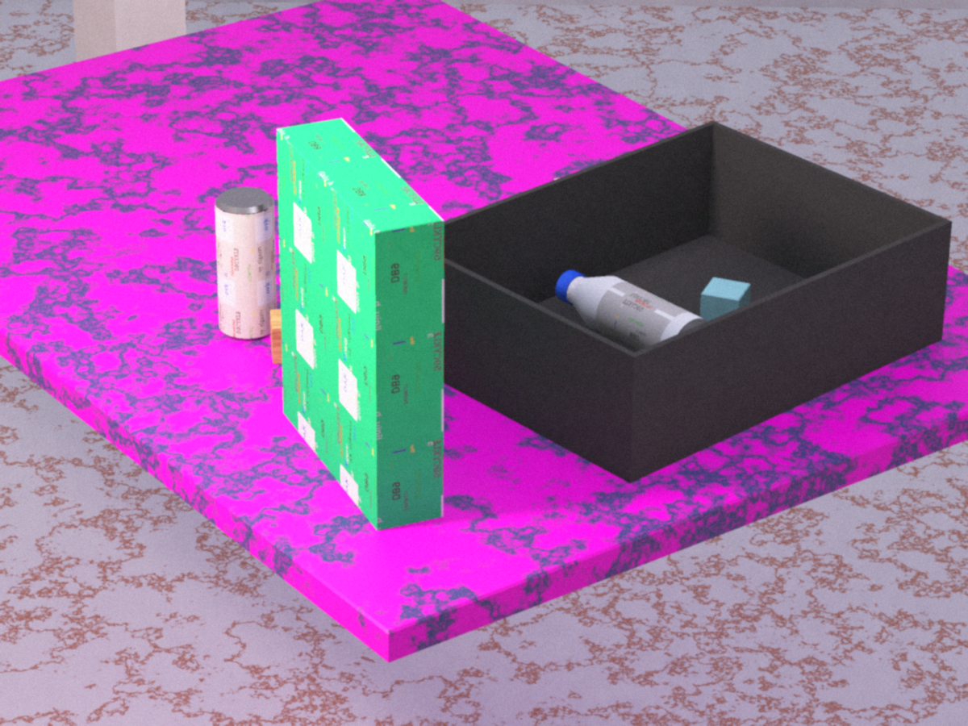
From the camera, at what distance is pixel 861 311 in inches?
111.16

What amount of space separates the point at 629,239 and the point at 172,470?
0.556m

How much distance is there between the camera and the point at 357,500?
2.644 meters

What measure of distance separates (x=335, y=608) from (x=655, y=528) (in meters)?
0.278

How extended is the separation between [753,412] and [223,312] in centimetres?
49.9

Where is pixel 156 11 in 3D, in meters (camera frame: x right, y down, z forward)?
(-0.426, -0.457, 4.148)

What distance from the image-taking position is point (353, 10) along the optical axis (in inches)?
143.11

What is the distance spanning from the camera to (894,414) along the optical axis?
2.797m

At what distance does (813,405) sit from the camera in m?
2.810

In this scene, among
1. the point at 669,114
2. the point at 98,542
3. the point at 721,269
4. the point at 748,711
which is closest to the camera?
the point at 721,269

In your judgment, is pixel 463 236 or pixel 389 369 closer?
pixel 389 369

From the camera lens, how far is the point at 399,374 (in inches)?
100.54

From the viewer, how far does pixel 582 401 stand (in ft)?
8.858

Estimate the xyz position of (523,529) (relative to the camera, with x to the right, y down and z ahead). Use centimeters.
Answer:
(3.3, 13.7, 261.7)

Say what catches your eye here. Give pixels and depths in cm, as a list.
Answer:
- box (362, 321): 255.1 cm
- block (723, 298): 291.0 cm

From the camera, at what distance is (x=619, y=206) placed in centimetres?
300.5

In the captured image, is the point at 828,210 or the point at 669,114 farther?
the point at 669,114

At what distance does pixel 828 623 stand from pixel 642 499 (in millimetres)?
1240
